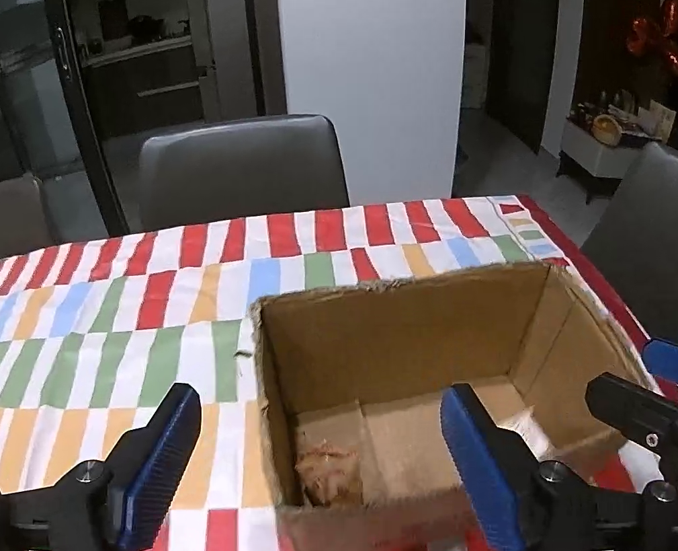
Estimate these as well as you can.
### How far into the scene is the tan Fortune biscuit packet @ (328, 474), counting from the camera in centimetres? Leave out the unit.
26.5

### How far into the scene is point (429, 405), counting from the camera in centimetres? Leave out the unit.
36.3

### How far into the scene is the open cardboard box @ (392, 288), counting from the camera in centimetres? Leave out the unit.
27.9

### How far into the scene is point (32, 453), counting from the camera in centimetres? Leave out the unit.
31.3

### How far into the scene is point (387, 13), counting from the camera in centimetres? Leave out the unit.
109.2

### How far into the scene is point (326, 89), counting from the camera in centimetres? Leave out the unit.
123.4

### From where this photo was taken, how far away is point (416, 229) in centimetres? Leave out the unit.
59.9

